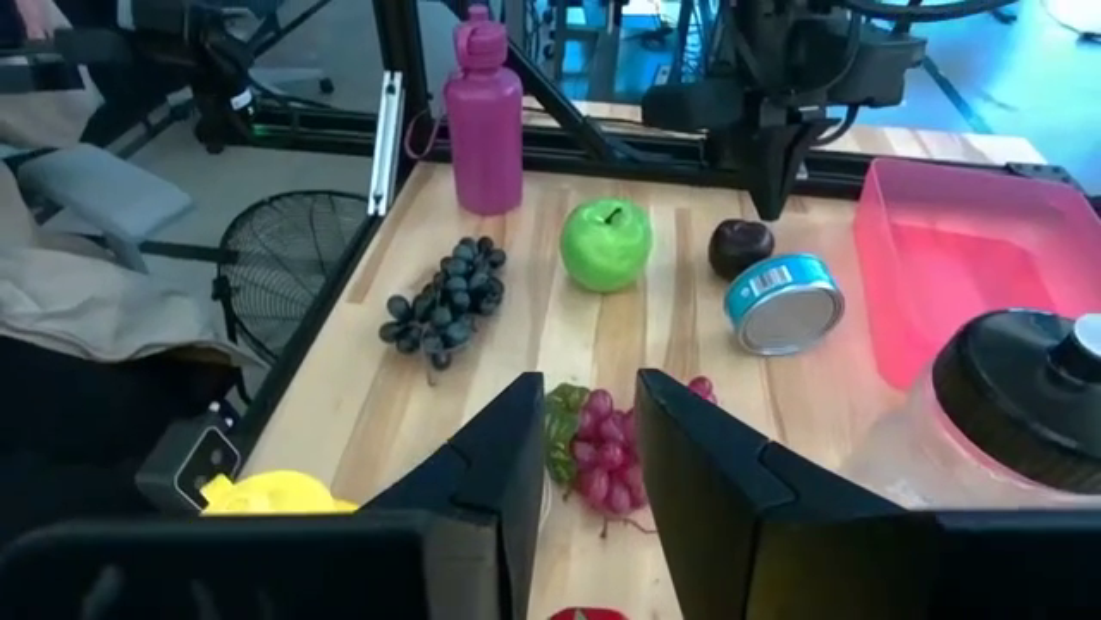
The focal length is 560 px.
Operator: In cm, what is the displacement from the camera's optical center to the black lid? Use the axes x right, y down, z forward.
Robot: (16.3, 2.0, 19.1)
